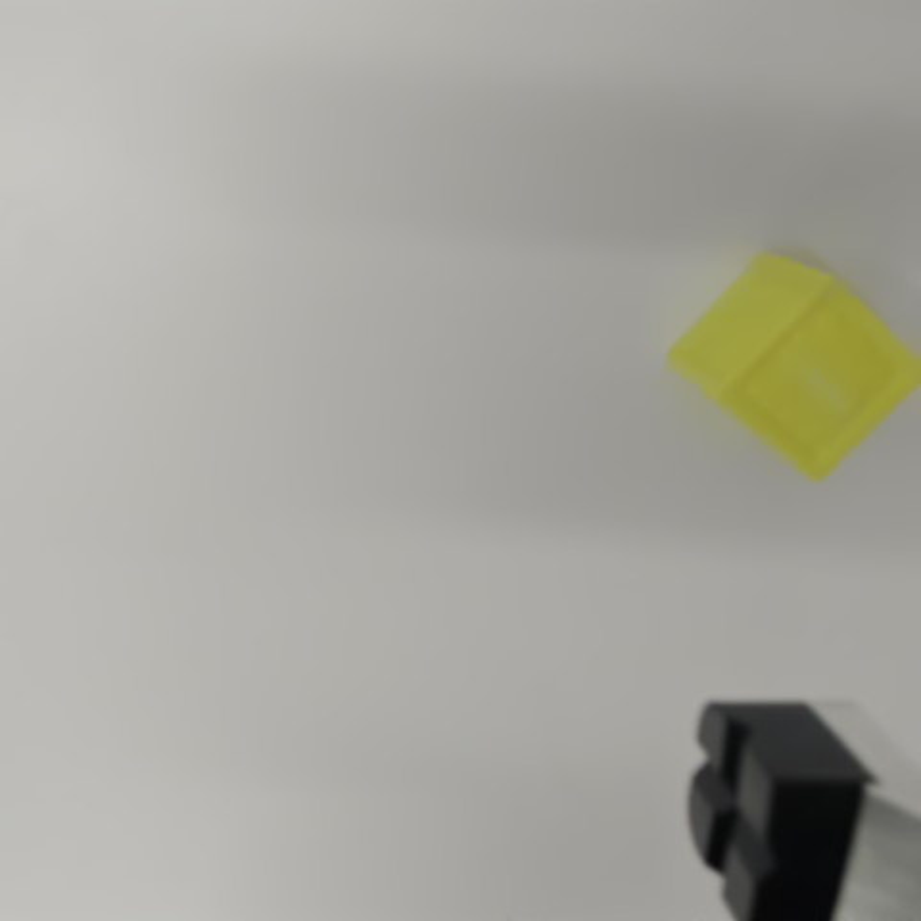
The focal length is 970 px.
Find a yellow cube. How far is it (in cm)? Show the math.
Position in the image: (791, 354)
Opposite edges: (725, 294), (871, 430)
Apparent size = √((871 - 725)² + (430 - 294)²) = 200 px
Physical size ≈ 7.2 cm
Distance = focal length · physical size / apparent size = 970 · 7.2 / 200 = 34.9 cm
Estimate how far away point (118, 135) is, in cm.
36.1
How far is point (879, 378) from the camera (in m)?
0.337
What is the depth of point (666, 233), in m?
0.373
